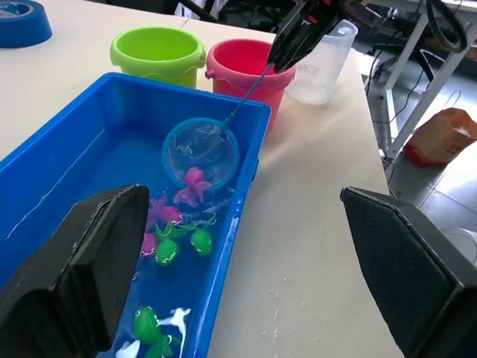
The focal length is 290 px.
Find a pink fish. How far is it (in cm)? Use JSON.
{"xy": [194, 180], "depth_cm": 28.5}
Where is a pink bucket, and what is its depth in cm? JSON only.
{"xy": [235, 61], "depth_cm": 39.1}
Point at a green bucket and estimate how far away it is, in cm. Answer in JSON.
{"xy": [161, 54], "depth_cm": 40.9}
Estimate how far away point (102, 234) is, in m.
0.064
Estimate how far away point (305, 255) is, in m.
0.277
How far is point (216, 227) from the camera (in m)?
0.264
